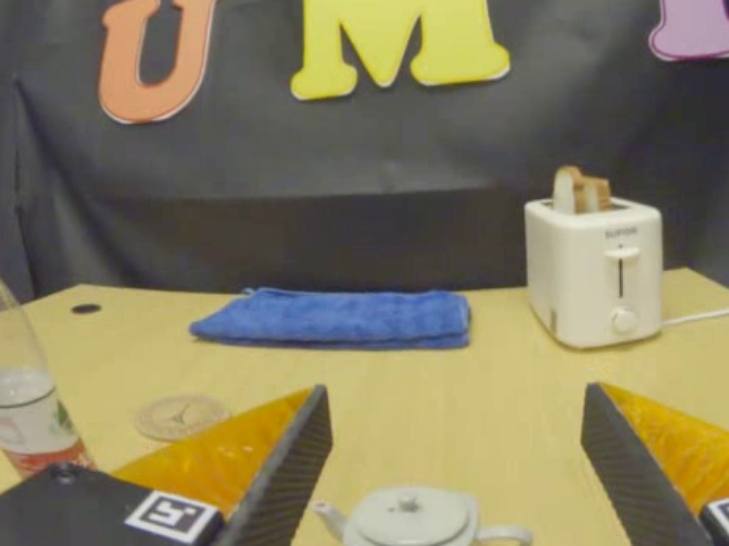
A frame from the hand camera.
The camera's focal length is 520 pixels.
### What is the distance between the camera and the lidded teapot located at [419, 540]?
The lidded teapot located at [419, 540] sits about 20.9cm away.

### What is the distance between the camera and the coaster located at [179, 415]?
The coaster located at [179, 415] sits about 46.1cm away.

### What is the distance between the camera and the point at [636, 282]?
The point at [636, 282] sits about 51.5cm away.

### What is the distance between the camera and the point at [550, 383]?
The point at [550, 383] sits about 48.9cm away.

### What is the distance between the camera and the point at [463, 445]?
The point at [463, 445] sits about 39.9cm away.

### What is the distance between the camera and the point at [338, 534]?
The point at [338, 534] sits about 24.2cm away.

